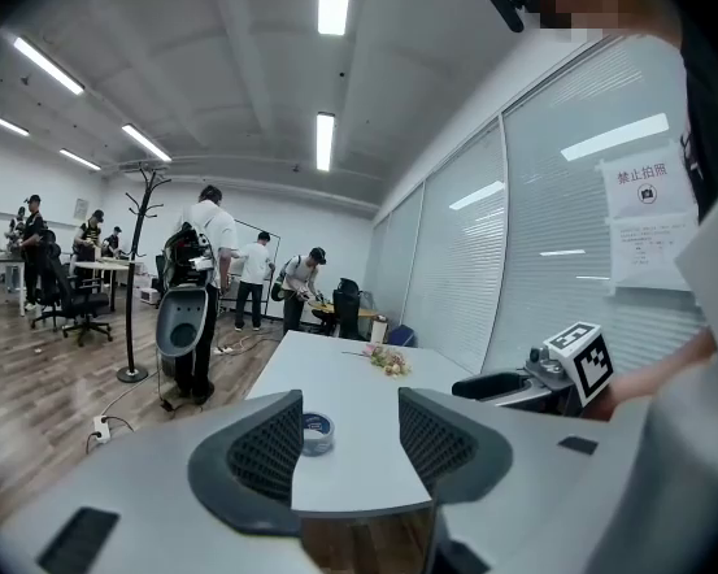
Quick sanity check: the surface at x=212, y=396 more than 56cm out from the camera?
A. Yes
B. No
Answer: A
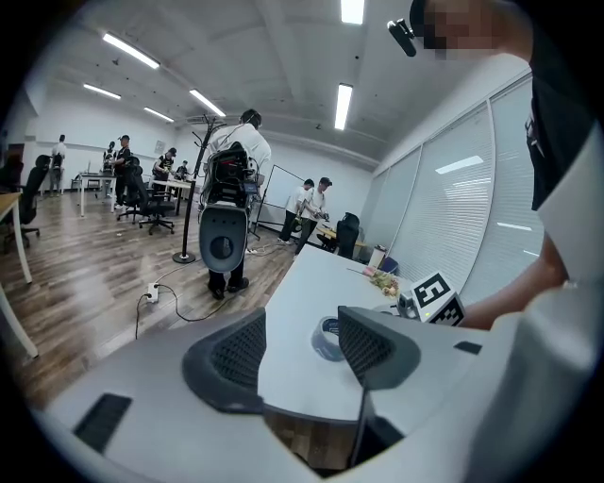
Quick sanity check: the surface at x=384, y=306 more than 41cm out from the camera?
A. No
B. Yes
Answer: A
